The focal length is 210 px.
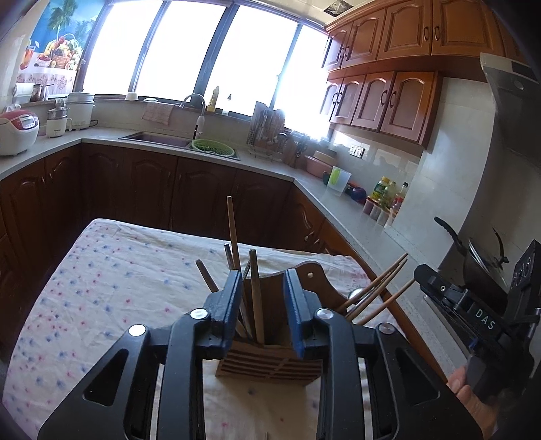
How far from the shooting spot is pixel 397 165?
1.084m

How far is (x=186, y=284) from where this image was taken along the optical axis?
36.1 cm

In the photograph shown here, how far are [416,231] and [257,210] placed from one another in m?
0.930

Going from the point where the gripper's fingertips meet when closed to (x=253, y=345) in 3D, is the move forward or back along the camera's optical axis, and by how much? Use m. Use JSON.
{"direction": "forward", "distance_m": 0.051}

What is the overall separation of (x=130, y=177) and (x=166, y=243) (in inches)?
35.85

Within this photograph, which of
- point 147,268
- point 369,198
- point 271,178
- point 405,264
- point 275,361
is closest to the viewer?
point 275,361

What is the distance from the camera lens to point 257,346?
18.2 cm

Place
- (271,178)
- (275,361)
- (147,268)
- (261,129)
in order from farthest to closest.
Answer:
(261,129) > (271,178) > (147,268) > (275,361)

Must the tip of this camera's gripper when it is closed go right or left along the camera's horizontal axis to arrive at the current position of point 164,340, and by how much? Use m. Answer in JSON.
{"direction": "left", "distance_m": 0.038}

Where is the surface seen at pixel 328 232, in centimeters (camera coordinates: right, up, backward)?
(28.7, -4.2, -84.9)

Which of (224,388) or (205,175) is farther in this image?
(205,175)

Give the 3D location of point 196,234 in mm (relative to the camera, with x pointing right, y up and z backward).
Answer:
(-419, -77, -1338)

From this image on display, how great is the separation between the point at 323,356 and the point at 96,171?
1451 millimetres

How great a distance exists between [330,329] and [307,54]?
2.200 meters

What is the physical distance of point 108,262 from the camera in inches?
12.92

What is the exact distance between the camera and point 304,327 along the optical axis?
0.077 metres

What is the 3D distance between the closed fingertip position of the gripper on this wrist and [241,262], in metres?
0.344

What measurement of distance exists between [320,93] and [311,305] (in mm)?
2004

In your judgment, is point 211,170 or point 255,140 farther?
point 255,140

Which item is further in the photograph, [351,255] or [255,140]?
[255,140]

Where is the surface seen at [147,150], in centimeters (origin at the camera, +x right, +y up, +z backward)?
(-64.5, 41.2, -101.8)

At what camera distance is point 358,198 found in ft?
4.149

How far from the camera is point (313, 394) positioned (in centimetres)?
22.8

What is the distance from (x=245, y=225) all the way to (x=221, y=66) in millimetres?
1404

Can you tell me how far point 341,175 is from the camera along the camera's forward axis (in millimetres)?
1169

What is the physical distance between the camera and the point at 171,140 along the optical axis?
4.503 feet

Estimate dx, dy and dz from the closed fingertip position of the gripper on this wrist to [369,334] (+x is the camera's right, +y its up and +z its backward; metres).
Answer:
(0.046, -0.012, 0.061)
